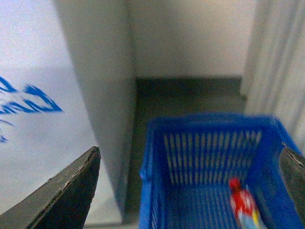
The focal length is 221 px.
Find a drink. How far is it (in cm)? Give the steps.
Position in the image: (242, 203)
Edges: (235, 214), (255, 204)
Apparent size = √((255 − 235)² + (214 − 204)²) = 22 px
Real size ≈ 5.9 cm
Distance = focal length × real size / apparent size = 221 × 5.9 / 22 = 59.3 cm
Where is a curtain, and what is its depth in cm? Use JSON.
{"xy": [302, 54], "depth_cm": 50.6}
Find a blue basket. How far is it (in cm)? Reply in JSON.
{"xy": [150, 154], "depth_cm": 46.7}
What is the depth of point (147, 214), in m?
0.367
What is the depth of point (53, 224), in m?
0.068
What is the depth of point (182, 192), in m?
0.635
